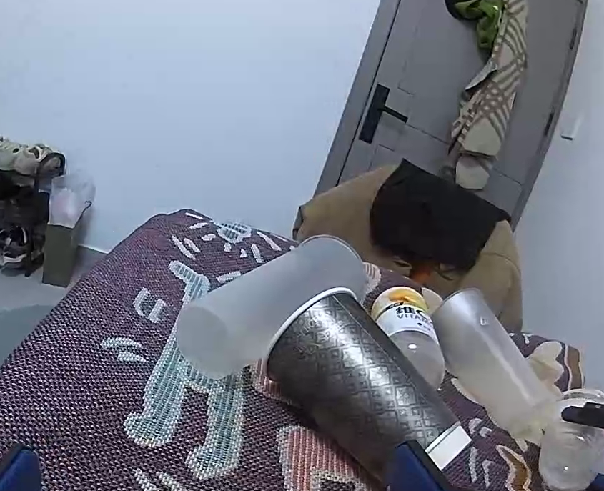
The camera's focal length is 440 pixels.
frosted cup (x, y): x=271, y=309
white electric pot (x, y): Not in view.
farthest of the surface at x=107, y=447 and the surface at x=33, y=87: The surface at x=33, y=87.
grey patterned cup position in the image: x=357, y=388
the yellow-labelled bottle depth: 38 cm.
